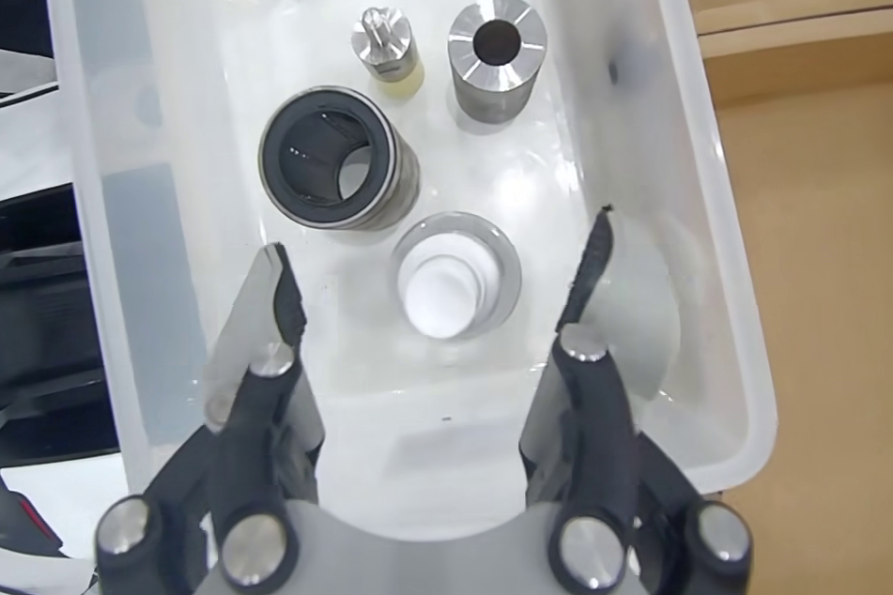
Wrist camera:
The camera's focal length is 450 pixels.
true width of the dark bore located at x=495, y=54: 0.019m.
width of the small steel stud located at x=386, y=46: 0.025m.
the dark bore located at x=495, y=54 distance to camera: 0.173m.
